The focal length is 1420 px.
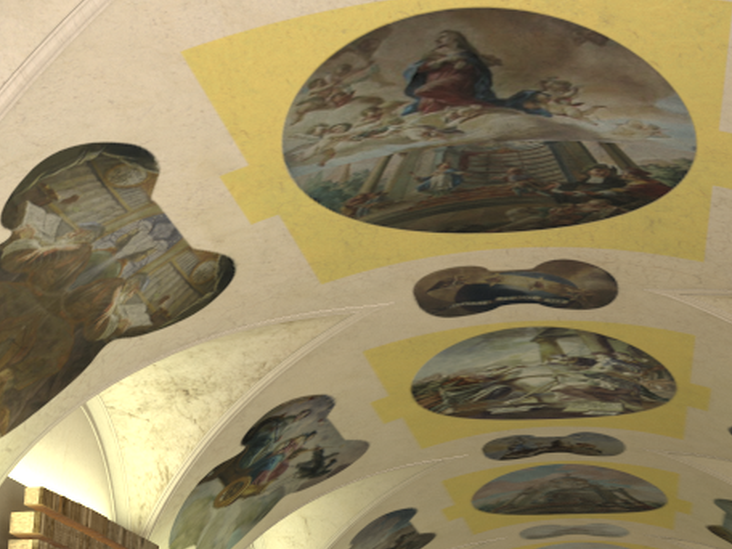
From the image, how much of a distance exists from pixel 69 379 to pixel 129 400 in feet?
11.0

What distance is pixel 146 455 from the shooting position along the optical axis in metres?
18.8

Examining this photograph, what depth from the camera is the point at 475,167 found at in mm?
13959

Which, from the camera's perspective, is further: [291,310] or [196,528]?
[196,528]

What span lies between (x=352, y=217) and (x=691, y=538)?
1797 cm

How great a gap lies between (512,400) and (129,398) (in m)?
6.30

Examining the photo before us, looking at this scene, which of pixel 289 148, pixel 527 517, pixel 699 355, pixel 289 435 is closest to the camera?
pixel 289 148

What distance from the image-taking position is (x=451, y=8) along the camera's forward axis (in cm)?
1125

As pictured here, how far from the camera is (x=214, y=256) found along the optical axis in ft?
48.0

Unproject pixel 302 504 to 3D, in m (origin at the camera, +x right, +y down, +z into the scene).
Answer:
(-1.04, 3.76, 23.08)

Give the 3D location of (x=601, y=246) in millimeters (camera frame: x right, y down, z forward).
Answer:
(2577, -304, 15653)

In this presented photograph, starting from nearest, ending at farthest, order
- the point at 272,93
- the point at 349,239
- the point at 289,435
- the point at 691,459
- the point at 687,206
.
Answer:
1. the point at 272,93
2. the point at 687,206
3. the point at 349,239
4. the point at 289,435
5. the point at 691,459

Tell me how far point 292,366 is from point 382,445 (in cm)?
481

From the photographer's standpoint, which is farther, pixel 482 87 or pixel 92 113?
pixel 482 87

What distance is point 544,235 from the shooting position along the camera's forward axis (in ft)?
50.9

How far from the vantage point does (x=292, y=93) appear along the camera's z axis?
1227cm

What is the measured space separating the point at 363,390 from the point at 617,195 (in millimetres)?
6615

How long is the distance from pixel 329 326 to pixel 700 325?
4.52 m

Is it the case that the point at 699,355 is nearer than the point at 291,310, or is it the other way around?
the point at 291,310

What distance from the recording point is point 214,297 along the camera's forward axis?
1546cm

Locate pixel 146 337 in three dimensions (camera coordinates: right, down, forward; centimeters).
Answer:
(-238, 69, 1541)

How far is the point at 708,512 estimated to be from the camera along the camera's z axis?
2708cm

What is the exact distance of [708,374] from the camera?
19.1m
